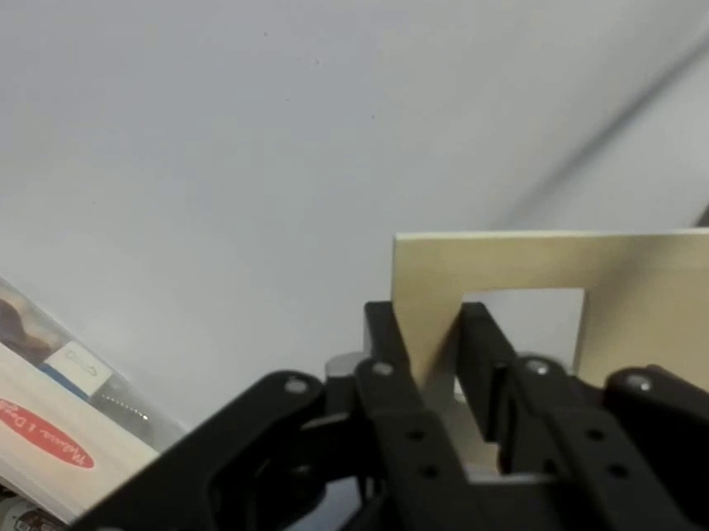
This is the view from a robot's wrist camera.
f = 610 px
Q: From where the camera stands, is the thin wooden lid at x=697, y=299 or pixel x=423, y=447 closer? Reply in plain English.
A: Depth-wise, of the thin wooden lid at x=697, y=299 and pixel x=423, y=447, the nearer is pixel x=423, y=447.
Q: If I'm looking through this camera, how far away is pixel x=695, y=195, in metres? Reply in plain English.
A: The distance from the camera to pixel x=695, y=195 is 0.286m.
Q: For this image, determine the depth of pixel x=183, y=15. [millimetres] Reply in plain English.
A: Looking through the camera, pixel x=183, y=15 is about 268mm away.
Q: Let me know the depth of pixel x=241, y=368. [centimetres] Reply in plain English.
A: The camera sees pixel x=241, y=368 at a depth of 33.0cm.
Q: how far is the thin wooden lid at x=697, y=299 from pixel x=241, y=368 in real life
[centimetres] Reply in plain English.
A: Straight-line distance, pixel x=241, y=368 to the thin wooden lid at x=697, y=299: 23.0cm.
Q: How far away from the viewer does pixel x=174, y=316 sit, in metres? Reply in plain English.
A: In this image, the depth of pixel x=174, y=316 is roughly 0.320m.
